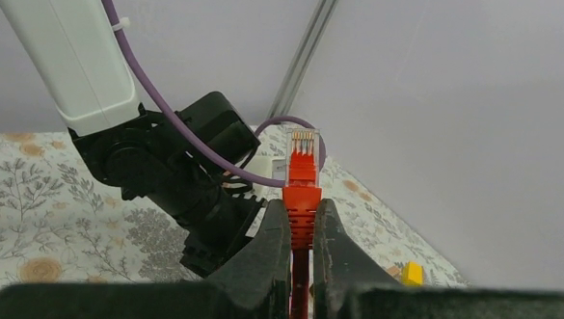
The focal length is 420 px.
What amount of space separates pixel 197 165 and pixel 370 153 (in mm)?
576

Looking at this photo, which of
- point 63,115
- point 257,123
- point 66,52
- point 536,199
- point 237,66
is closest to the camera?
point 66,52

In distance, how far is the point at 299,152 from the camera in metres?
0.14

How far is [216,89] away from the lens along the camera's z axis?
884mm

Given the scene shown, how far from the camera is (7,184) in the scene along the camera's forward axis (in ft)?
1.76

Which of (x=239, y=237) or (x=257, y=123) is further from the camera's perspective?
(x=257, y=123)

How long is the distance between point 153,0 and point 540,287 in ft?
2.66

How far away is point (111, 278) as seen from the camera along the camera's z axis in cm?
48.2

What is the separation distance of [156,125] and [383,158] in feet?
2.05

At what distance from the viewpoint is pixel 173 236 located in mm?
572

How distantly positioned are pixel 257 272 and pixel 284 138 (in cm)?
87.8

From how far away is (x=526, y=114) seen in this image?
681mm

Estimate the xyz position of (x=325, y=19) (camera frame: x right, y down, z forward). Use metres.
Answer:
(0.098, -0.313, 0.926)

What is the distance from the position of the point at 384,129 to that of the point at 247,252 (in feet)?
2.67

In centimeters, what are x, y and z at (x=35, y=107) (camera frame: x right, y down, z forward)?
(-38.4, -8.1, 66.6)

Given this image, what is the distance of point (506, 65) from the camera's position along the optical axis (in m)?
0.69

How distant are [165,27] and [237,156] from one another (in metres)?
0.42

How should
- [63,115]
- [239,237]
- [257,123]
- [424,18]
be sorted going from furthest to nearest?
[257,123] → [424,18] → [239,237] → [63,115]

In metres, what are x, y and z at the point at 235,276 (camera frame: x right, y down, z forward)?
(-0.009, 0.022, 0.080)

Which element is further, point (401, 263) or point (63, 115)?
point (401, 263)

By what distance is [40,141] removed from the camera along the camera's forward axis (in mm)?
623

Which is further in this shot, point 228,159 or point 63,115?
point 228,159

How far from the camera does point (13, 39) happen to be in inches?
23.12
